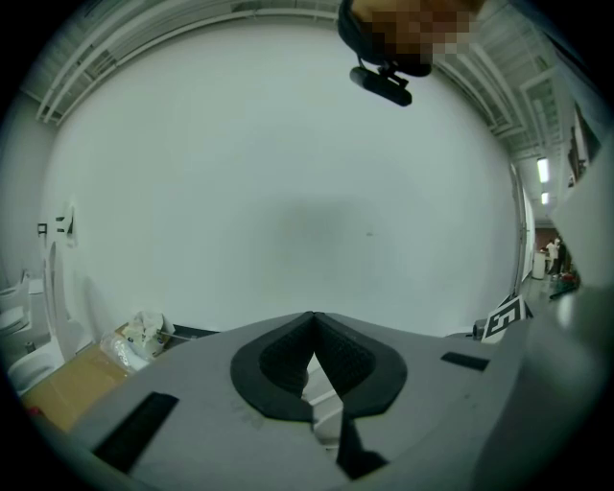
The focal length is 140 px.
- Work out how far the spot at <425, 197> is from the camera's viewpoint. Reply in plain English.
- 19.2 inches, roughly.
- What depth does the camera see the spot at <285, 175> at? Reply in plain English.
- Roughly 15.8 inches from the viewpoint.
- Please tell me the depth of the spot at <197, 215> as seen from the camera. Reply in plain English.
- Close to 14.5 inches.
